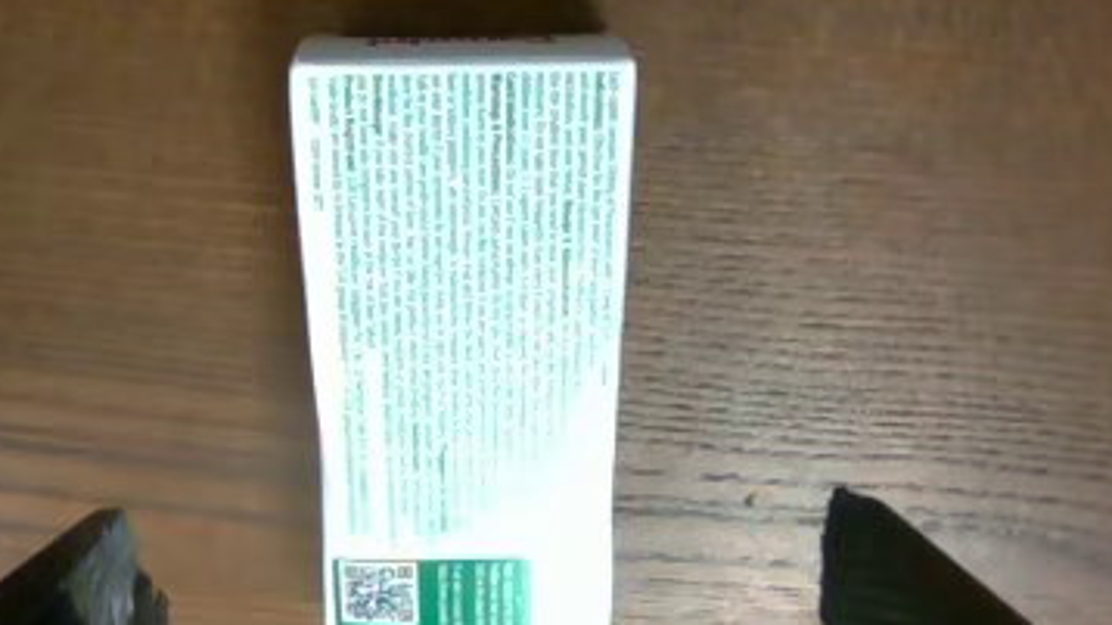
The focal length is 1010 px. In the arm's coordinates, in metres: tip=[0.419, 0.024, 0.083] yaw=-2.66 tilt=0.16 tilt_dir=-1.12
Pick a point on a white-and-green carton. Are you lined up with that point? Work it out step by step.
White-and-green carton: pixel (461, 135)
Going straight down, the gripper lands at: (441, 305)
Offset right in the image ≈ 0.003 m
Offset up in the image ≈ 0.028 m
Image right, in the arm's axes = (cos(yaw), sin(yaw)) = (cos(-2.66), sin(-2.66)) = (-0.886, -0.463)
Image up, in the arm's axes = (-sin(yaw), cos(yaw)) = (0.463, -0.886)
Move = offset right × image right + offset up × image up = 0.003 × (-0.886, -0.463) + 0.028 × (0.463, -0.886) = (0.010, -0.026) m
New position = tip + move = (0.419, 0.024) + (0.010, -0.026) = (0.429, -0.002) m
Distance to move = √(0.010² + (-0.026)²) = 0.028 m
Lined up (within 0.02 m)? 0.028 ≥ 0.02, so no
